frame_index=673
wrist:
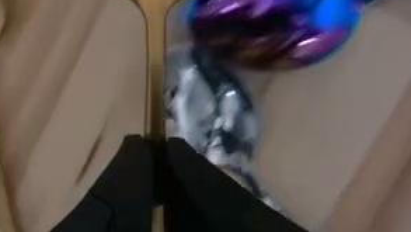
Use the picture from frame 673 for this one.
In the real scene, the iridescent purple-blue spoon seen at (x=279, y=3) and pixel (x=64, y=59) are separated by 8.0 centimeters, point to point.
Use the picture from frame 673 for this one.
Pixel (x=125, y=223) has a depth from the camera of 6.5 centimeters.
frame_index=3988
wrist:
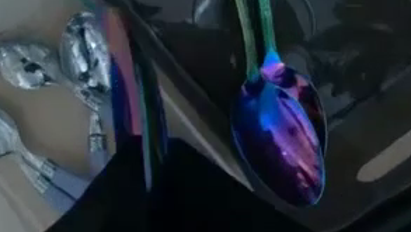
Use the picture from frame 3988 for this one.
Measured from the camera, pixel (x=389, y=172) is 28.6 centimeters away.
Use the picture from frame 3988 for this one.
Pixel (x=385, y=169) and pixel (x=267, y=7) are 11.6 centimeters apart.
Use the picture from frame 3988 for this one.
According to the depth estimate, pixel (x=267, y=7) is 26.1 centimeters from the camera.
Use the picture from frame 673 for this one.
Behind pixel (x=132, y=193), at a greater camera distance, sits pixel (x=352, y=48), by 9.6 centimeters.
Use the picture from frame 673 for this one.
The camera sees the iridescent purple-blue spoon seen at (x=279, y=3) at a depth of 14.4 centimeters.
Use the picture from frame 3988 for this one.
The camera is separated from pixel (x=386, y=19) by 27.2 centimeters.
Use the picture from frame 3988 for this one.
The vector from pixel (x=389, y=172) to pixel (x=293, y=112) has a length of 8.5 centimeters.
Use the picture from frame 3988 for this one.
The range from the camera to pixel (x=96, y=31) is 25.1 centimeters.
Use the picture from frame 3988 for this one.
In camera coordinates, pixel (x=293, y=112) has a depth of 23.8 centimeters.
